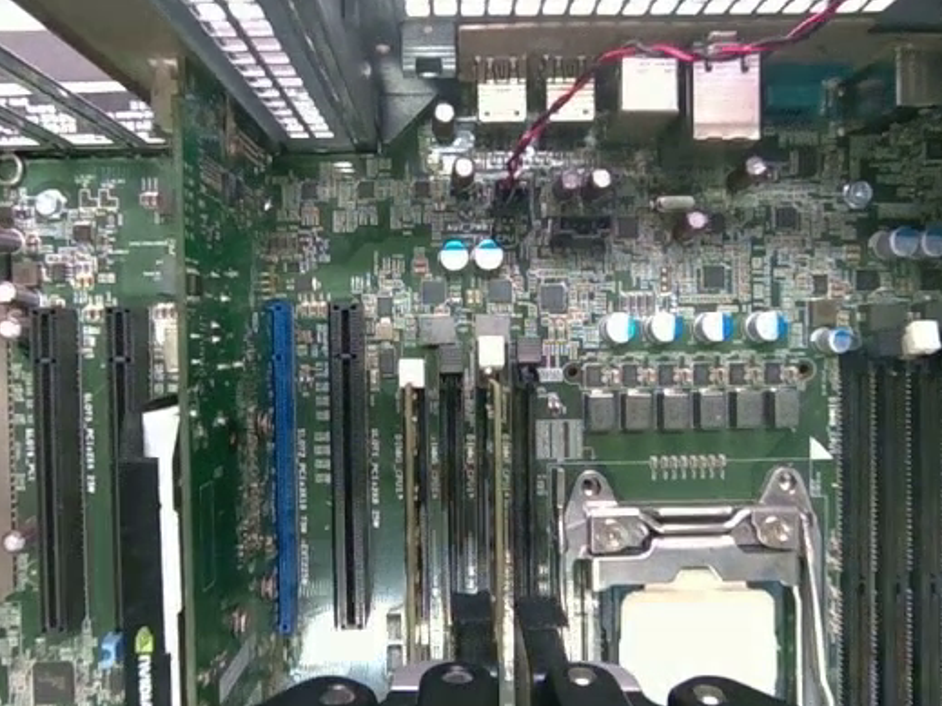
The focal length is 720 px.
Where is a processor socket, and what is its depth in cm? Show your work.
Pixel: (697, 623)
Edge pixels: (564, 595), (820, 590)
Size in the image = √((820 − 564)² + (595 − 590)²) = 256 px
True size ≈ 7.2 cm
Distance from the camera = focal length × true size ÷ size in the image = 720 × 7.2 ÷ 256 = 20.2 cm
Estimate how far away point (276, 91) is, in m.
0.152
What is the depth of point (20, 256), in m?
0.202
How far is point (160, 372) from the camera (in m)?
0.202
